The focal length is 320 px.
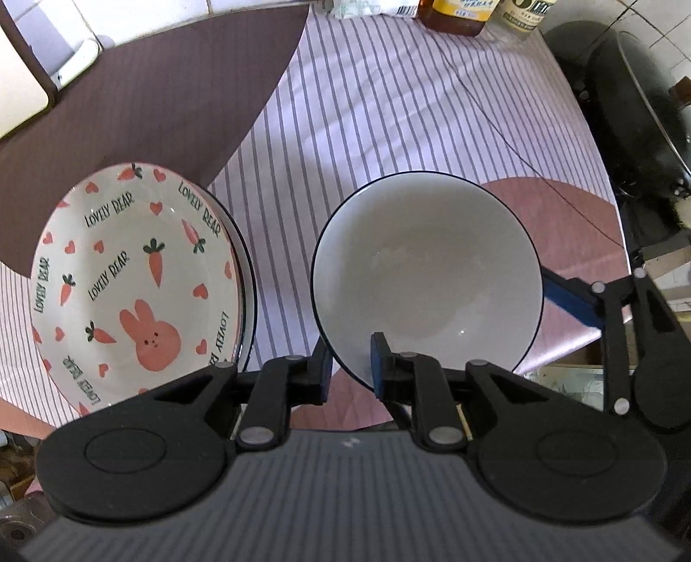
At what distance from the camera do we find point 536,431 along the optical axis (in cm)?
5.7

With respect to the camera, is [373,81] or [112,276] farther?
[373,81]

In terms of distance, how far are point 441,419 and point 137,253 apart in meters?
0.253

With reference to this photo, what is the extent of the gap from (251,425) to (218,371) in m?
0.029

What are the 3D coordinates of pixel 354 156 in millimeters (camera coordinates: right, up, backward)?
(8, 104, -278)

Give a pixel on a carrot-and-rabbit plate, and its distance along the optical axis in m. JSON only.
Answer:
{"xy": [130, 281], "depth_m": 0.223}

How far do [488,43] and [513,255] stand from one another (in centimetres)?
34.0

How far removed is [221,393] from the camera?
0.077 meters

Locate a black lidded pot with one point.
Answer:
[639,100]

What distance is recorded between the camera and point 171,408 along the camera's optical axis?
0.216ft

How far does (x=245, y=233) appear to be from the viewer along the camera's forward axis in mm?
256

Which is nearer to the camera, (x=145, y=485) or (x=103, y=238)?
(x=145, y=485)

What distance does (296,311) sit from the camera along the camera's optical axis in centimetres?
25.3

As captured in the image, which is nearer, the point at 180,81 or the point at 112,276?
the point at 112,276

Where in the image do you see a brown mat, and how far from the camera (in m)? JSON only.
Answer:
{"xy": [130, 108], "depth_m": 0.257}

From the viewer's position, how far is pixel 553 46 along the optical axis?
0.350m

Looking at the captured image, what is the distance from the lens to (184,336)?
227mm

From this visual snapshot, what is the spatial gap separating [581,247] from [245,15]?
473 millimetres

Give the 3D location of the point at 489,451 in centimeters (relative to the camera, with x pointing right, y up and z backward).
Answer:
(2.9, -3.6, -5.4)

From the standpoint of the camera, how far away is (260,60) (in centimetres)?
28.4
